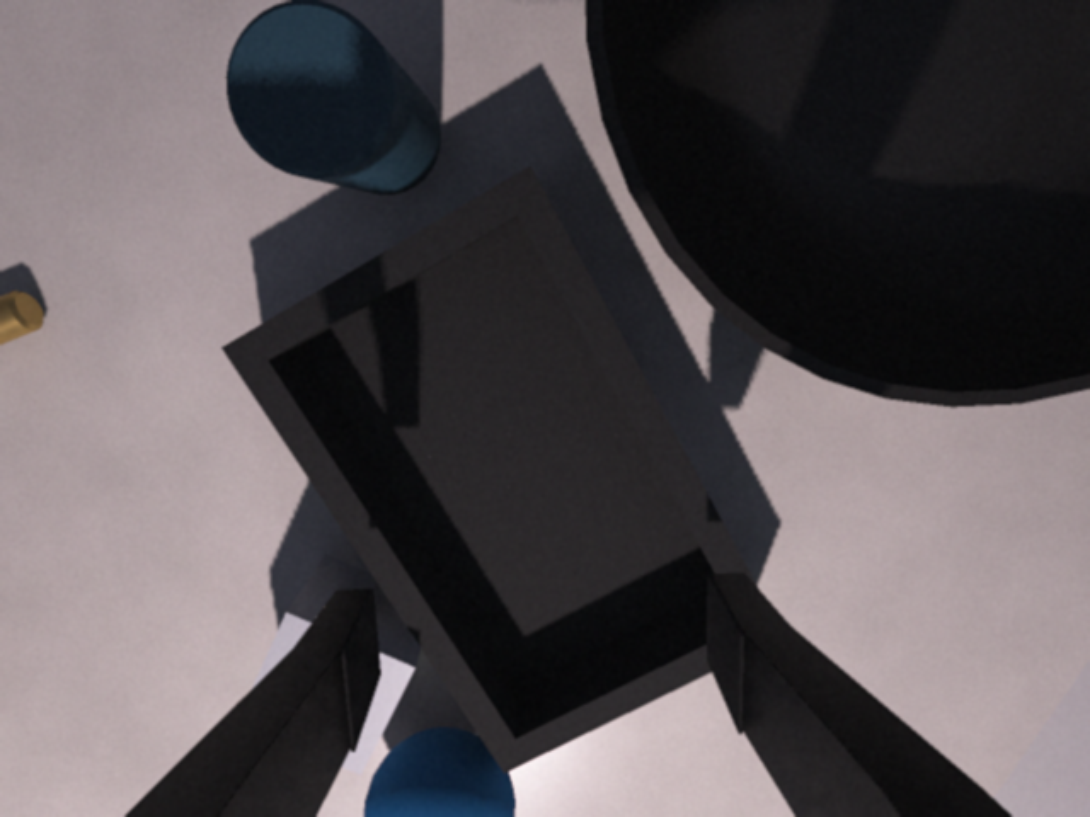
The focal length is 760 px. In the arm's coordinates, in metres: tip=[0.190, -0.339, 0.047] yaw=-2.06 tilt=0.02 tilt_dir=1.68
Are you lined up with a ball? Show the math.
Ball: at (440, 778)
Where the gripper would land: (542, 533)
Error right in the picture ≈ -0.026 m
Error up in the picture ≈ -0.053 m
Picture right, in the arm's axes = (cos(yaw), sin(yaw)) = (cos(-2.06), sin(-2.06)) = (-0.470, -0.883)
Picture up, in the arm's axes = (-sin(yaw), cos(yaw)) = (0.883, -0.470)
Move = error right * picture right + error up * picture up = -0.026 * (-0.470, -0.883) + (-0.053) * (0.883, -0.470) = (-0.035, 0.048) m
Target = tip + move = (0.190, -0.339) + (-0.035, 0.048) = (0.155, -0.291) m
Distance to move = sqrt((-0.035)^2 + 0.048^2) = 0.059 m
Lined up (within 0.02 m)? 0.059 >= 0.02, so no
